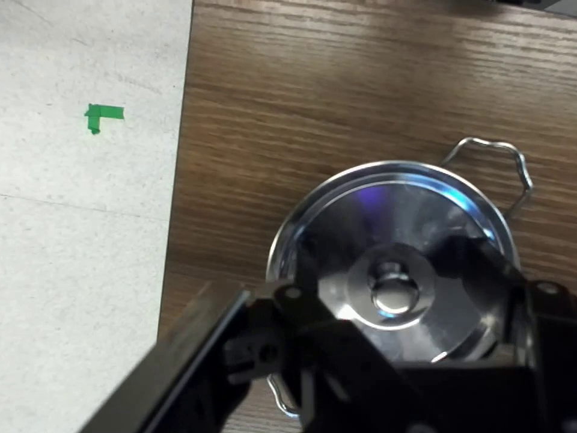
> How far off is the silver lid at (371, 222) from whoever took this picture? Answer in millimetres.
165 millimetres
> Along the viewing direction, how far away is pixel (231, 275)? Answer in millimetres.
212 millimetres
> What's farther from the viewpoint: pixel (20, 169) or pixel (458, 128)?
Pixel (20, 169)
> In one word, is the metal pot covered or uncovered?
Covered
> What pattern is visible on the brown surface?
The brown surface has a streaked wood-grain pattern.
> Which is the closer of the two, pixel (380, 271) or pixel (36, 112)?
Pixel (380, 271)
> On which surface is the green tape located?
The green tape is on the pale speckled surface.
